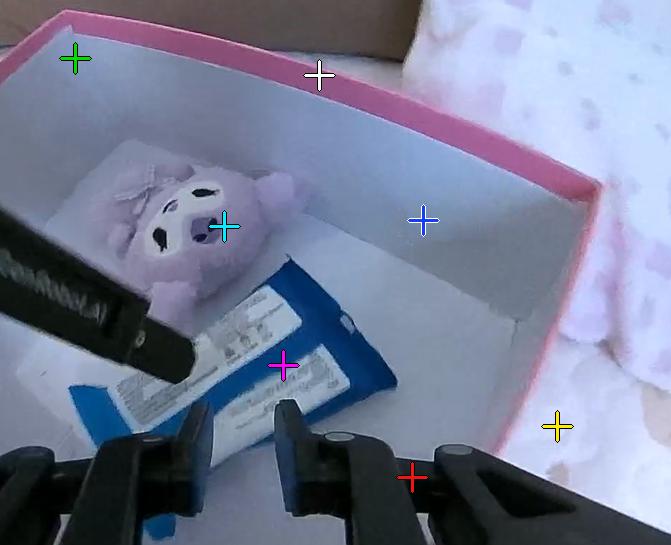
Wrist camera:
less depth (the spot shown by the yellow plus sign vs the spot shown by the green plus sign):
spot shown by the yellow plus sign
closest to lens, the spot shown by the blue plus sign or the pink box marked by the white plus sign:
pink box marked by the white plus sign
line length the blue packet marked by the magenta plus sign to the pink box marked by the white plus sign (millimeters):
120
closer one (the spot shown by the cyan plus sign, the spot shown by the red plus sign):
spot shown by the red plus sign
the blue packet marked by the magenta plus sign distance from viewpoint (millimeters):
223
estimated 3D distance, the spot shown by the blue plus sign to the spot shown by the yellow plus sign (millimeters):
114
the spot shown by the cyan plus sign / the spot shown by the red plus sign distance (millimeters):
184
